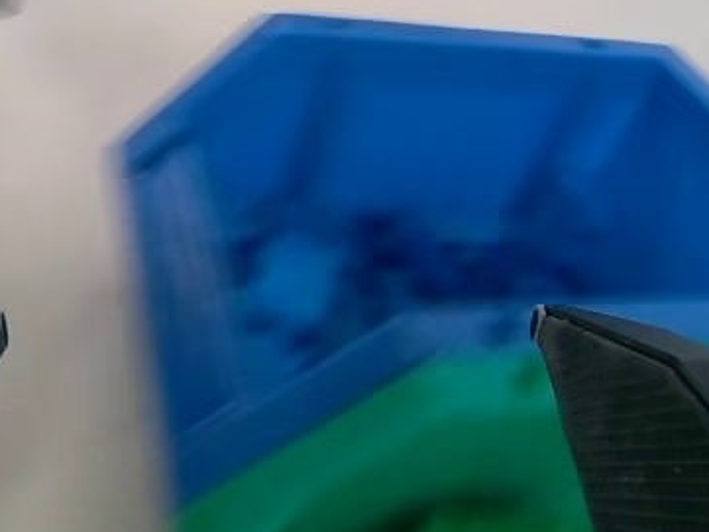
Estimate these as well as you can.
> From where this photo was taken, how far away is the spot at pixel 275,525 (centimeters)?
14.2 cm.
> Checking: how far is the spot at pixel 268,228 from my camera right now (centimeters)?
22.6 cm.
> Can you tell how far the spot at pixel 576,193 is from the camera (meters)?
0.296 m.
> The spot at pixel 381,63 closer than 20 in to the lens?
Yes.
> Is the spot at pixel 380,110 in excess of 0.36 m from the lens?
No.
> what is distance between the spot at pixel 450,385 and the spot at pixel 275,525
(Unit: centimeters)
4.1 cm.
